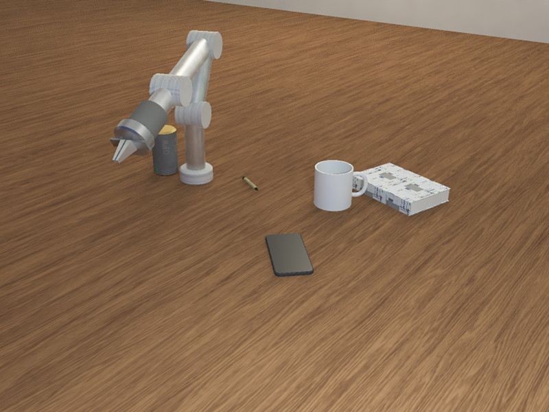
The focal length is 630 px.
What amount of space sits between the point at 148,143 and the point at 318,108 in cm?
106.0

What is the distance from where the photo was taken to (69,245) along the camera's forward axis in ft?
4.355

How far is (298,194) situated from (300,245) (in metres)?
0.272

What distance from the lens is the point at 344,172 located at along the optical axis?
4.995 feet

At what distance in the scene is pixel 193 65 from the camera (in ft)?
4.703

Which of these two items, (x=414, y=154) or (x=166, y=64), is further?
(x=166, y=64)

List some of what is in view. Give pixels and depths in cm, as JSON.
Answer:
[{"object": "can", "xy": [165, 152], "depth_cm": 163.2}, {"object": "book", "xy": [401, 189], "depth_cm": 151.7}, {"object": "phone", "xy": [288, 255], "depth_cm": 128.1}, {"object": "mug", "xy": [335, 185], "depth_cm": 145.4}]

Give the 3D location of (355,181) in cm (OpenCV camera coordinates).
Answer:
(20.5, -6.1, 158.6)

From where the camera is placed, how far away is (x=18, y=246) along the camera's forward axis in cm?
132.1

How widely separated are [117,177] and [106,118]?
519 millimetres

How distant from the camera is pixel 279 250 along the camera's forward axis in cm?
129.8

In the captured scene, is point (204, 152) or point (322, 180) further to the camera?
point (204, 152)

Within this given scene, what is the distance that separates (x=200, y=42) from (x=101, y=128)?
63.0cm

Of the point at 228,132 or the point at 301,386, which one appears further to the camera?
the point at 228,132

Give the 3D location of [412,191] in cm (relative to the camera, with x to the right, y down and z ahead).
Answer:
(33.0, -3.5, 150.6)

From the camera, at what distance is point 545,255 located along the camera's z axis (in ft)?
4.278

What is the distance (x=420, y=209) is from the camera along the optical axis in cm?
148.2

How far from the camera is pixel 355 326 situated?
1080 millimetres
